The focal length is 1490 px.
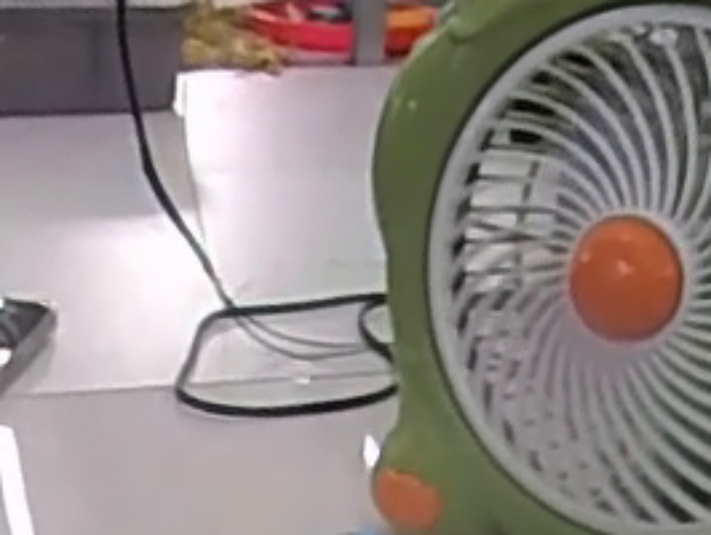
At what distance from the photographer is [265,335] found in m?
0.823

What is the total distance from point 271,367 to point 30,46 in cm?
58.3

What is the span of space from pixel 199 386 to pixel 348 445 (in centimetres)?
8.4

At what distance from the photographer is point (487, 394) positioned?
58.1cm

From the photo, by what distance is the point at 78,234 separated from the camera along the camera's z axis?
39.65 inches

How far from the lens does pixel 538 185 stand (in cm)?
53.9

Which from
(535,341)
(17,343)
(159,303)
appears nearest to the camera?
(535,341)

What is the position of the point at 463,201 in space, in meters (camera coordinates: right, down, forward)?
(0.040, -0.024, 0.557)

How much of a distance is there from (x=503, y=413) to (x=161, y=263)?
1.410ft

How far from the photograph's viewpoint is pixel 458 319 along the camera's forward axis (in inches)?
22.25

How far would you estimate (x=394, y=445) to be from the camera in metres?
0.589

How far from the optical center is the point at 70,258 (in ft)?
3.335

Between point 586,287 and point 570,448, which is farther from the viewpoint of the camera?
point 570,448

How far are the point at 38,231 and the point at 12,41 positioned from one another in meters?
0.288

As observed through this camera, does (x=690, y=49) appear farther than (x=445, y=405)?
No

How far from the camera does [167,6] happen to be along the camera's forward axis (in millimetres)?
1351

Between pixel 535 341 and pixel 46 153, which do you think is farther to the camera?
pixel 46 153

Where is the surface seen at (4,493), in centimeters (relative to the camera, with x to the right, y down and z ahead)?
(-16.0, 10.2, 67.3)

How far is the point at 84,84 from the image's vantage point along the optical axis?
123.8 cm

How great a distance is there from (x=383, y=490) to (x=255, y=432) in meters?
0.139

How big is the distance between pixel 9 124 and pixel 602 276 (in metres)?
0.844

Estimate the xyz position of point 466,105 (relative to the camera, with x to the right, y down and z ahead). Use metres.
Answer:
(0.041, -0.059, 0.551)

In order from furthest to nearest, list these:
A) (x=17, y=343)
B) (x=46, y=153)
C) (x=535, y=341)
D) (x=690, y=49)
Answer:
(x=46, y=153) → (x=17, y=343) → (x=535, y=341) → (x=690, y=49)
